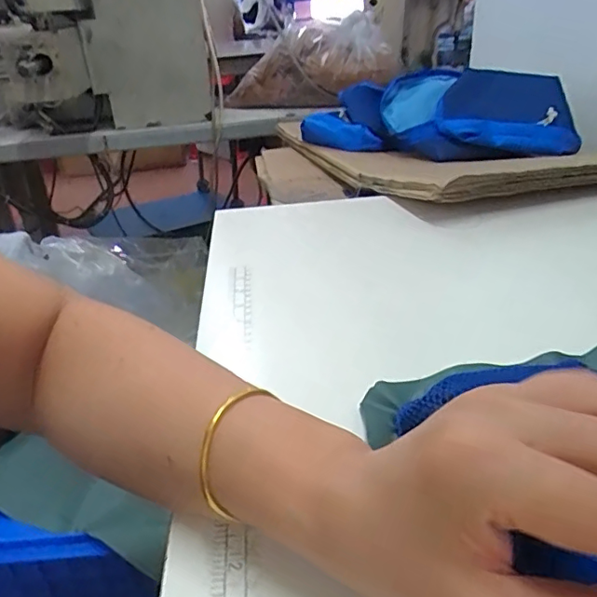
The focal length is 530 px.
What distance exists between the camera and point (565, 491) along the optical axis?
15.4cm

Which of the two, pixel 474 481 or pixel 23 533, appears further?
pixel 23 533

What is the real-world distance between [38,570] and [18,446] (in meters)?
0.161

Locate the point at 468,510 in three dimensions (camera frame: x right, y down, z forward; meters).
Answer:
(0.050, 0.063, 0.161)

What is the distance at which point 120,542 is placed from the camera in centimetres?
56.6

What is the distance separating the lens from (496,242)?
624mm

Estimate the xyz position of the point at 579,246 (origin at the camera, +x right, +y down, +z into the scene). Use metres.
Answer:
(0.316, -0.059, 0.602)

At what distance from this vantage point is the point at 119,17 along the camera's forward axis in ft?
3.531

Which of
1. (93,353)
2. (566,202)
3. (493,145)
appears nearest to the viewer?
(93,353)

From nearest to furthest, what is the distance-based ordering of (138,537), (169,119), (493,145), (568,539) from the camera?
(568,539) → (138,537) → (493,145) → (169,119)

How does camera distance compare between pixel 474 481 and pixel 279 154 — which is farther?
pixel 279 154

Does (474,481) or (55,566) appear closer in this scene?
(474,481)

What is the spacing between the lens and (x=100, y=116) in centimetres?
119.7

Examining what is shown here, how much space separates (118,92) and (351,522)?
1153mm

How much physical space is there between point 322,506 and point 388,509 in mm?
30

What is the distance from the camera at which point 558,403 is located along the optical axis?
0.582ft

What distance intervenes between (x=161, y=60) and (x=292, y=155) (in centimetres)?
38.6

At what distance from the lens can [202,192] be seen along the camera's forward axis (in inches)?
102.09

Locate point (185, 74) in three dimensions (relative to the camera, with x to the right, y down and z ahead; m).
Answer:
(-0.247, -0.491, 1.152)

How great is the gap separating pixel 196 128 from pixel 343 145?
424 millimetres

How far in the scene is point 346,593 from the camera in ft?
0.770

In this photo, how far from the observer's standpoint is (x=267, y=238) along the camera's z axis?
2.370ft

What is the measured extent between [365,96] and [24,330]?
834 millimetres
